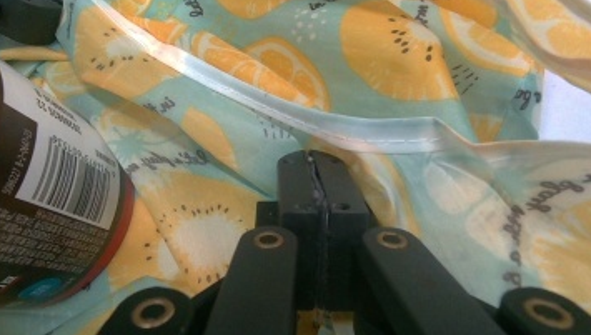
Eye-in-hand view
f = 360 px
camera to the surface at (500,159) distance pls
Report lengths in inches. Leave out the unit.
3.7
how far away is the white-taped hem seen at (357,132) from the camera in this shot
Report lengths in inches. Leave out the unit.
3.9
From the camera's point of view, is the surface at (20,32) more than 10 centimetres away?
yep
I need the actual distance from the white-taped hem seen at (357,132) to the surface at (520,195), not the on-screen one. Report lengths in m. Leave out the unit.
0.043
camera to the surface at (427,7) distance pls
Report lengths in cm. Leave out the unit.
11.3
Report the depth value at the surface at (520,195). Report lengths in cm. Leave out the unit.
9.2
